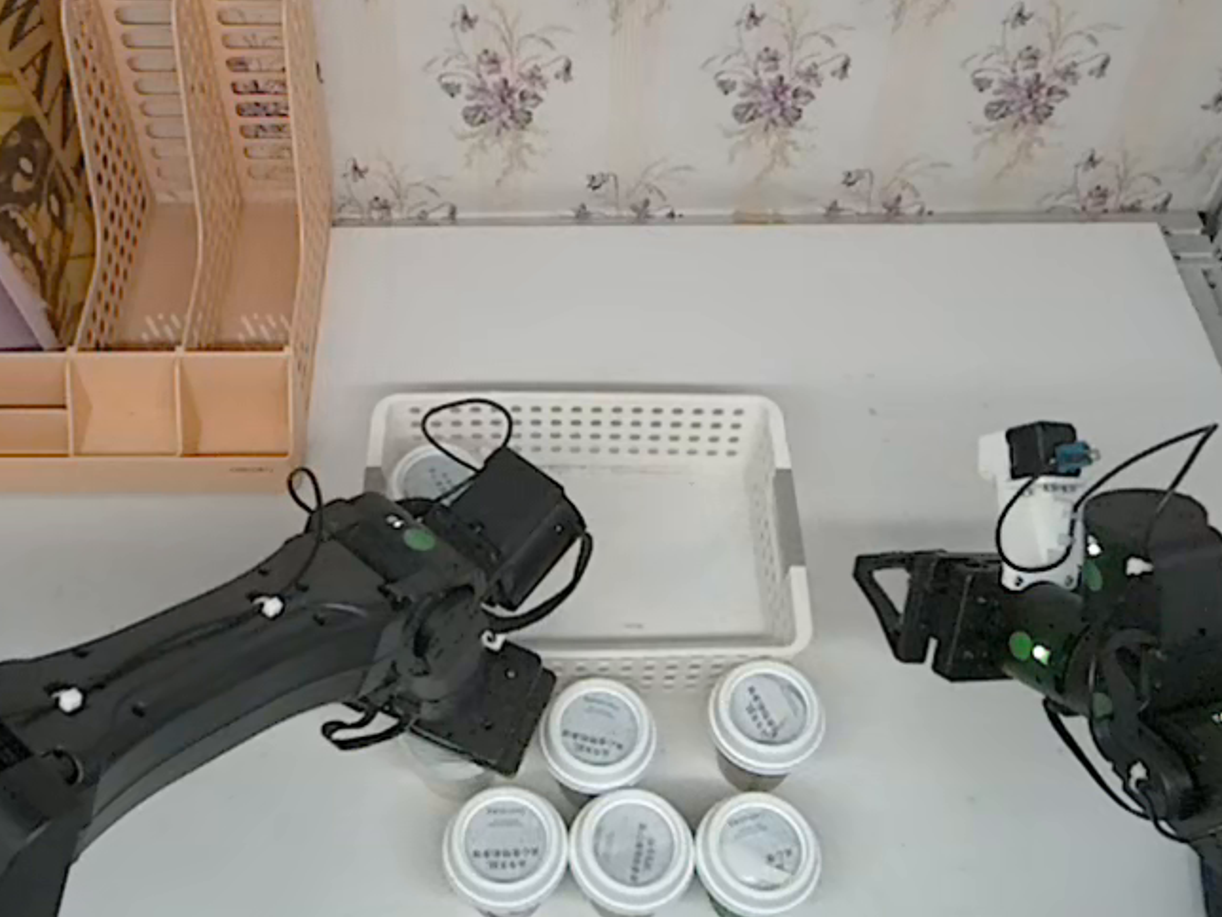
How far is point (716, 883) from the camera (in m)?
0.80
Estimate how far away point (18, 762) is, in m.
0.47
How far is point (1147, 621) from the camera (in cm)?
66.1
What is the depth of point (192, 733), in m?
0.51
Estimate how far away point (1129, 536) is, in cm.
66.0
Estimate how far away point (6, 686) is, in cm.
48.4
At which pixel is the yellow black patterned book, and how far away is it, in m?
(40, 213), 1.036 m
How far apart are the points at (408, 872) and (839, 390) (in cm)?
51.4
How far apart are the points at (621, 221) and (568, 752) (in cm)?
56.7
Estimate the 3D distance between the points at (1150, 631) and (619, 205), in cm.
69.8
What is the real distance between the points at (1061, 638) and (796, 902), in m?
0.21
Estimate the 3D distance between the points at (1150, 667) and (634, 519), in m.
0.44
